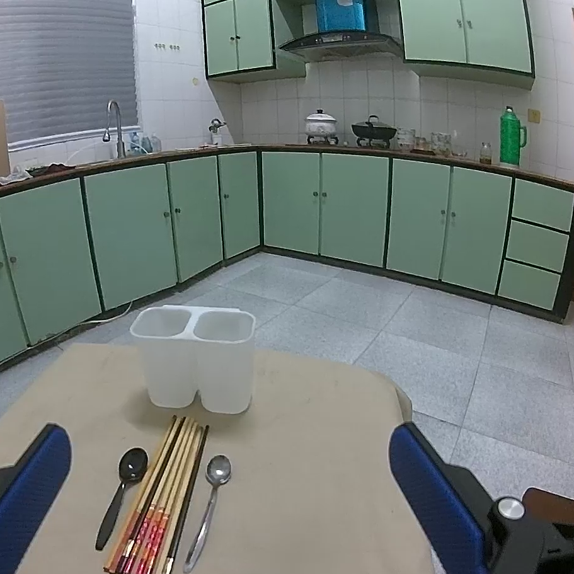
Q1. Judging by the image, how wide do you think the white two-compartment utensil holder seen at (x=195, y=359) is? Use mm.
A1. 145 millimeters

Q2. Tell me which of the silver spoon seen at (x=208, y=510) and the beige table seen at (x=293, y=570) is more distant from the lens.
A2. The silver spoon

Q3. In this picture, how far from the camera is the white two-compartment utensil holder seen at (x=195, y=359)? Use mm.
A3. 474 millimeters

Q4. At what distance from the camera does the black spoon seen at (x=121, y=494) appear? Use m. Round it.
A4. 0.39 meters

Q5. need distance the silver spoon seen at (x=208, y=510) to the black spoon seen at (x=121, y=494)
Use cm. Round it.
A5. 10 centimeters

